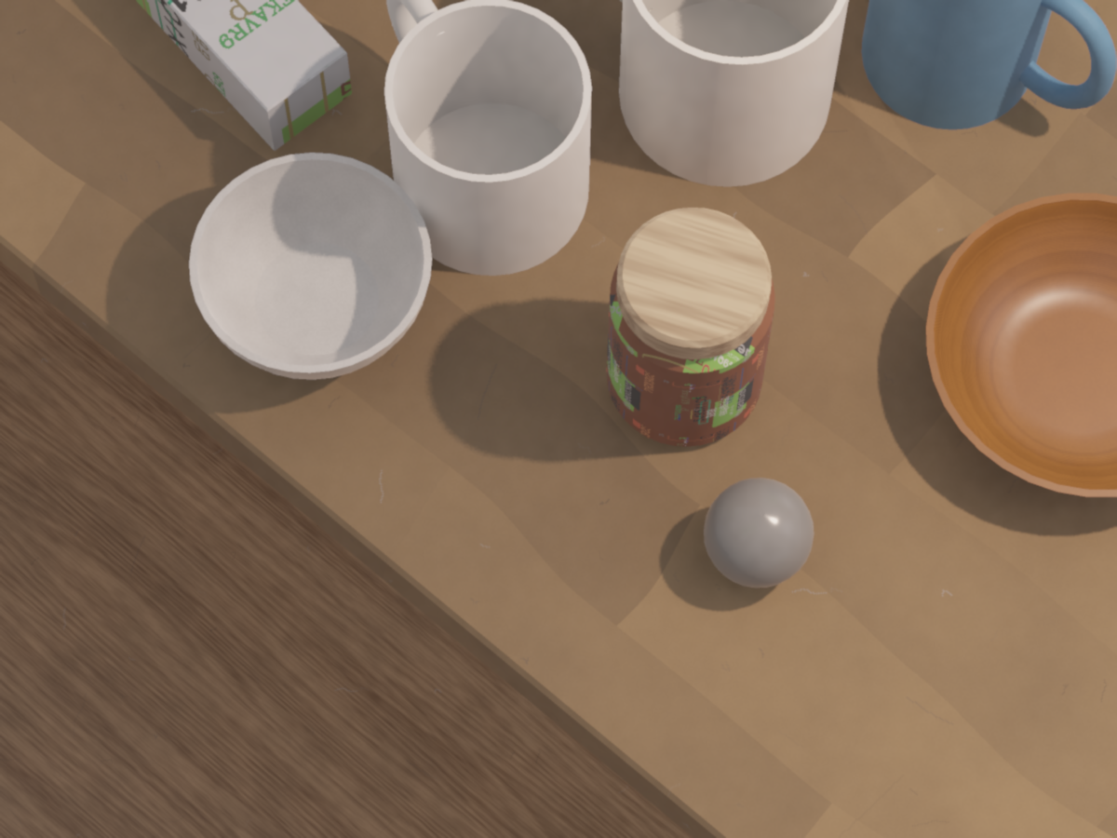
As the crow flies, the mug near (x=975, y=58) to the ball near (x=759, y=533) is 0.7 ft.
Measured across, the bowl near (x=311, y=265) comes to 0.3 ft.
